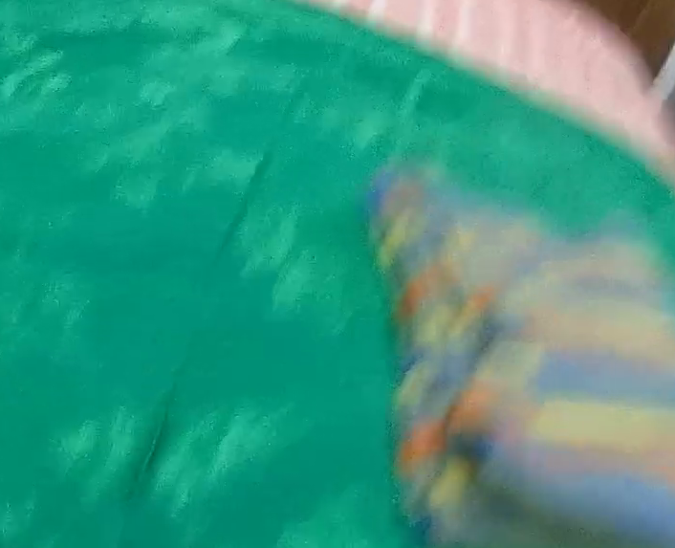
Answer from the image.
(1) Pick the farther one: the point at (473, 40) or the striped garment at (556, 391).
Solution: The point at (473, 40) is the farther one.
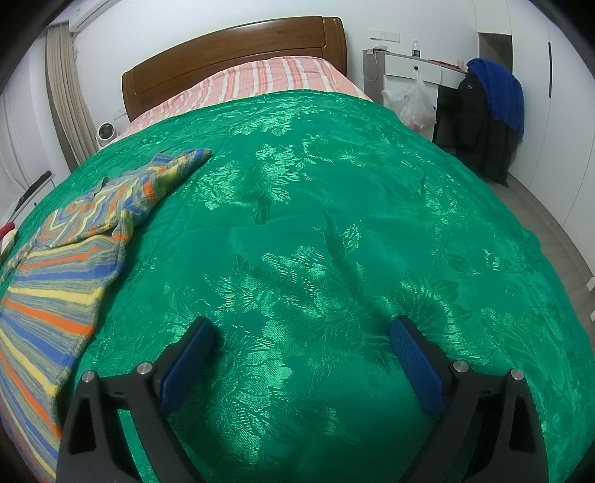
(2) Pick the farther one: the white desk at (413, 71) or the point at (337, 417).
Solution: The white desk at (413, 71) is the farther one.
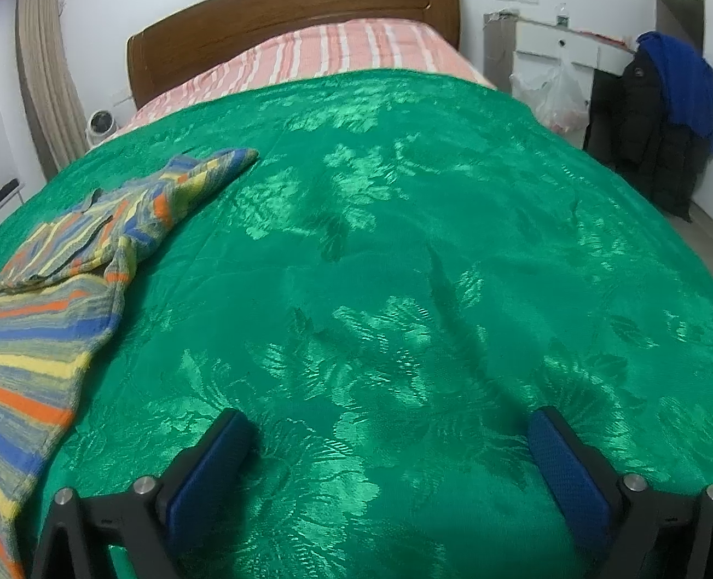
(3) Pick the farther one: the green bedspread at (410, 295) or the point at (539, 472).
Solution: The green bedspread at (410, 295) is the farther one.
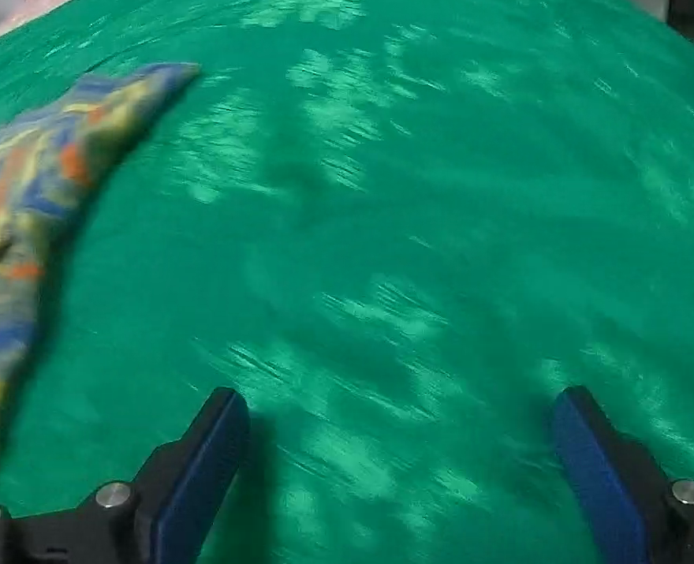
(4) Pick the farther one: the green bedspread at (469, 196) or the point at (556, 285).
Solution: The green bedspread at (469, 196) is the farther one.
